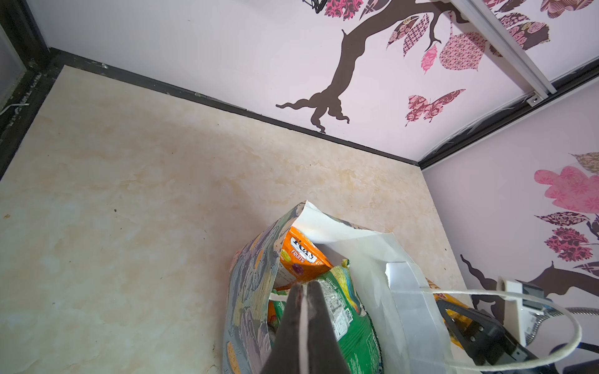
In terms of distance from the camera, does point (163,69) exceed point (484,256)? Answer yes or no.
no
In three-dimensional space, how far apart are point (345,22) and point (484,256)? Report lengths in metres.
0.847
Say the depth of point (345,22). Report lengths in metres.
0.435
Say the depth of point (445,80). Report lengths in metres.
0.604
Distance of point (163,69) relative to point (287,165)? Report lengths in metres.
0.337
State how much farther from the camera point (539,253) is than point (407,276). Report lengths in metres.
0.404
